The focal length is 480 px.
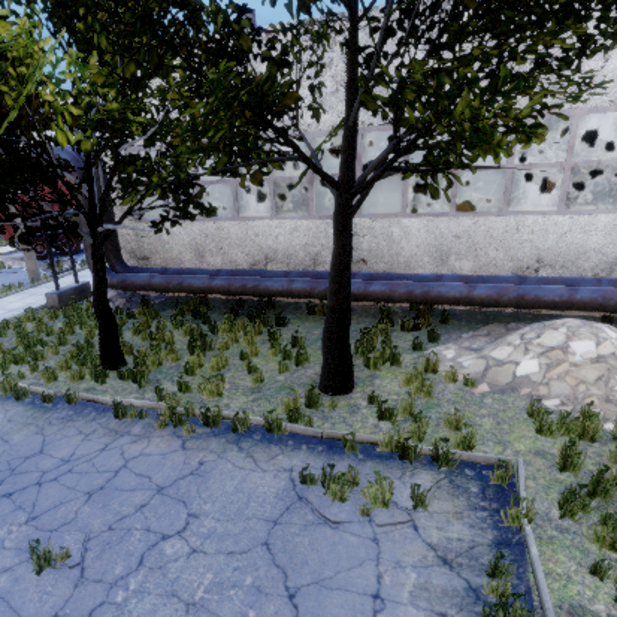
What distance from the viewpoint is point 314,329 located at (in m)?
13.7

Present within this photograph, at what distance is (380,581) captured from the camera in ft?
17.8

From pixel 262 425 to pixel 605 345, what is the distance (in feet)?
22.3

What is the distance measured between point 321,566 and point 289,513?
1029 mm

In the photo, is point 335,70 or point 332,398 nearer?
point 332,398

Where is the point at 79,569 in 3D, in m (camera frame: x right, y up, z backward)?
(-2.88, -3.30, -5.47)

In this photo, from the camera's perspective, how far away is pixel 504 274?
14353 millimetres

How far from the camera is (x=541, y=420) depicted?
27.2ft

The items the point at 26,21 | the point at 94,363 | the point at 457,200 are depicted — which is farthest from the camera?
the point at 457,200

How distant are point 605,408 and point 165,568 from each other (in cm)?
792

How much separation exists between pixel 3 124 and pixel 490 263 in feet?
40.3

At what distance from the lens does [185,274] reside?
1584 centimetres

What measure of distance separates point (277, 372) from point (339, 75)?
8.57 meters

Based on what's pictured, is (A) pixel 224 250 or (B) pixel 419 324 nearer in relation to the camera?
(B) pixel 419 324

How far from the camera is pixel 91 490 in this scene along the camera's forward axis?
22.7ft

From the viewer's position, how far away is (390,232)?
48.7 feet

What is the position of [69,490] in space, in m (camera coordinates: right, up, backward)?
(-3.76, -2.87, -6.92)

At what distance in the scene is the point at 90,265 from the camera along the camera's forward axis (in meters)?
15.6

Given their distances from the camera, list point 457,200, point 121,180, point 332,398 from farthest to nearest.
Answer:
1. point 457,200
2. point 121,180
3. point 332,398

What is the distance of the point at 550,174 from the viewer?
3689 cm

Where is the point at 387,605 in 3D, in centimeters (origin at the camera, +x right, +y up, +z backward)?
(86, -329, -512)

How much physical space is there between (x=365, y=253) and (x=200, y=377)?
6.92 m
